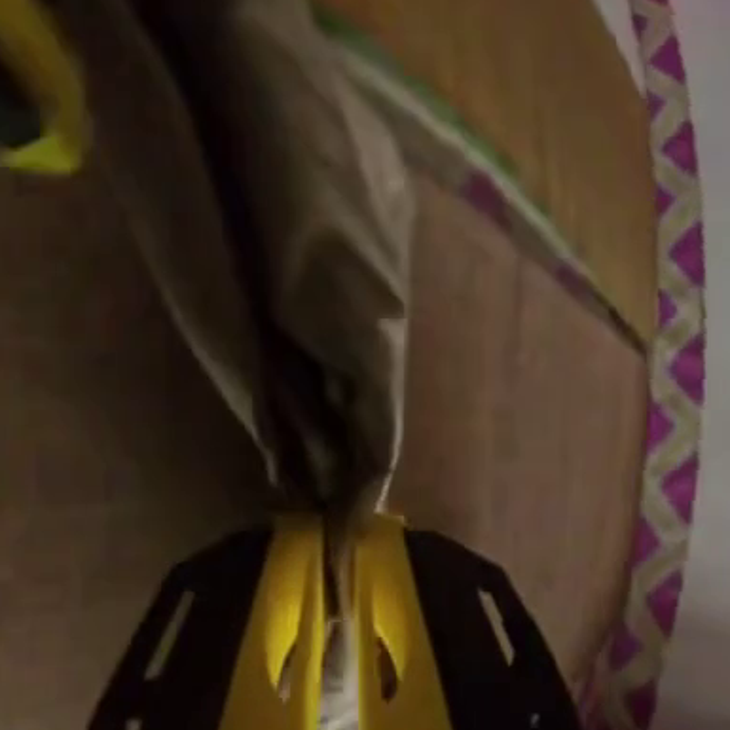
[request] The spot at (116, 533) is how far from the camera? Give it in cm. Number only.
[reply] 30.1
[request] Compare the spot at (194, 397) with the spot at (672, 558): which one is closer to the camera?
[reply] spot at (194, 397)
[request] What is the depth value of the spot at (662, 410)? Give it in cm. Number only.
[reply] 196.5
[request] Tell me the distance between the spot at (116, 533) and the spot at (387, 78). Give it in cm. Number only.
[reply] 52.1
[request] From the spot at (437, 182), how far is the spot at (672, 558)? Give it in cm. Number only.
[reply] 197.0
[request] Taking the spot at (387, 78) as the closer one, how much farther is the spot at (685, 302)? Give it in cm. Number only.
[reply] 141.3
